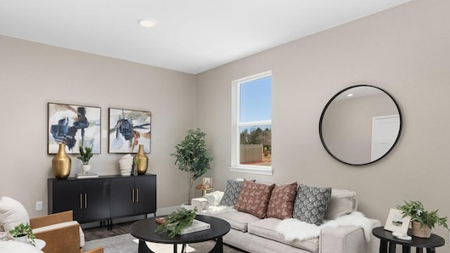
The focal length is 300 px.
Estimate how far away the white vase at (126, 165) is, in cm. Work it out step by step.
Edges: (125, 154), (125, 175)
Actual size ≈ 33.1 cm
Size in pixels = 175 - 154 = 21 px
Depth = focal length × actual size / size in pixels = 300 × 33.1 / 21 = 472.9 cm
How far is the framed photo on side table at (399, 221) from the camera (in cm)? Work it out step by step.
Edges: (386, 217), (410, 224)
Actual size ≈ 20.1 cm
Size in pixels = √((410 - 386)² + (224 - 217)²) = 25 px
Depth = focal length × actual size / size in pixels = 300 × 20.1 / 25 = 241.2 cm
